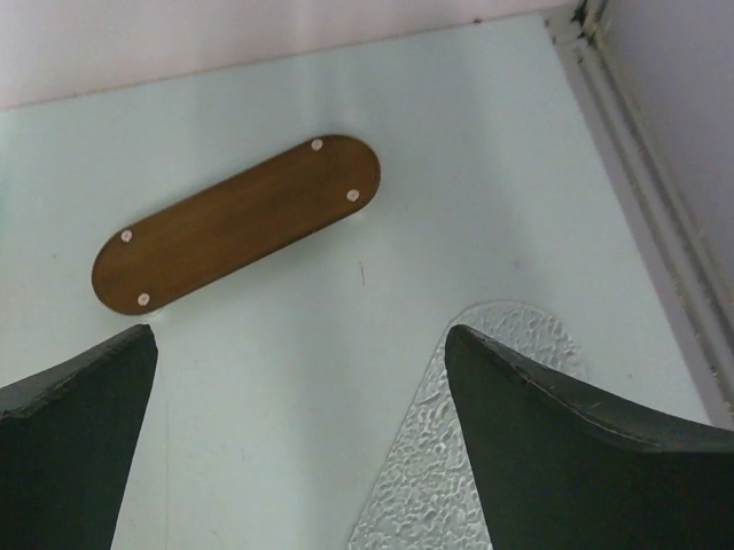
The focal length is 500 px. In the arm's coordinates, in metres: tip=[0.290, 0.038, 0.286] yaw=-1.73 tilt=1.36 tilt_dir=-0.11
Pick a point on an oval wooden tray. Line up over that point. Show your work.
Oval wooden tray: pixel (236, 221)
Going straight down, the gripper lands at: (374, 452)
Error right in the picture ~ -0.118 m
Error up in the picture ~ 0.213 m
Picture right, in the arm's axes = (cos(yaw), sin(yaw)) = (cos(-1.73), sin(-1.73)) = (-0.159, -0.987)
Picture up, in the arm's axes = (-sin(yaw), cos(yaw)) = (0.987, -0.159)
Move = error right * picture right + error up * picture up = -0.118 * (-0.159, -0.987) + 0.213 * (0.987, -0.159) = (0.229, 0.083) m
Goal = tip + move = (0.290, 0.038) + (0.229, 0.083) = (0.519, 0.121) m
Distance to move = sqrt(0.229**2 + 0.083**2) = 0.244 m
Lined up to begin with (within 0.02 m)? 0.244 >= 0.02, so no
